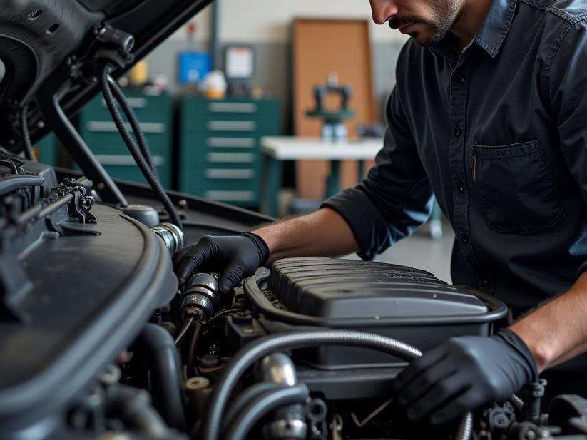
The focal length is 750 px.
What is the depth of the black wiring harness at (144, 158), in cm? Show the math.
Opposite edges: (101, 70), (181, 229)
Real size ~ 33.0 cm
Size in the image = sqrt((181 - 101)**2 + (229 - 70)**2) = 178 px
Depth = focal length * real size / size in the image = 750 * 33.0 / 178 = 139.0 cm
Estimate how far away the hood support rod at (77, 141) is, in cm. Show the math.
Opposite edges: (44, 89), (120, 206)
Real size ~ 28.2 cm
Size in the image = sqrt((120 - 44)**2 + (206 - 89)**2) = 140 px
Depth = focal length * real size / size in the image = 750 * 28.2 / 140 = 151.1 cm
